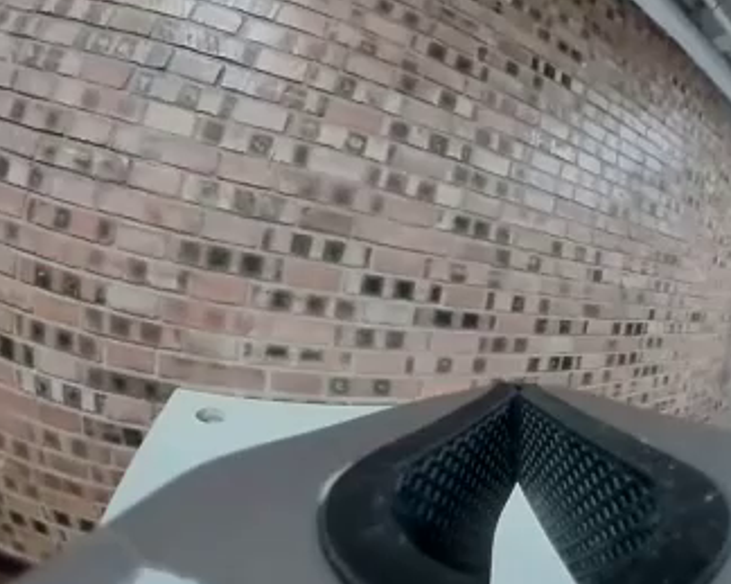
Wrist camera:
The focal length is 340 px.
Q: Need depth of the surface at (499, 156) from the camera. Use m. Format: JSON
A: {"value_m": 0.800}
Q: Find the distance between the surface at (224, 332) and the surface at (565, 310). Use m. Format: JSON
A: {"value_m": 0.900}
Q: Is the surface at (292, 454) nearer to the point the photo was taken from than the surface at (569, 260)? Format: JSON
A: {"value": true}
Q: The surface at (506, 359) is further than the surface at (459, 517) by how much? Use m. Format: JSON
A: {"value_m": 0.817}
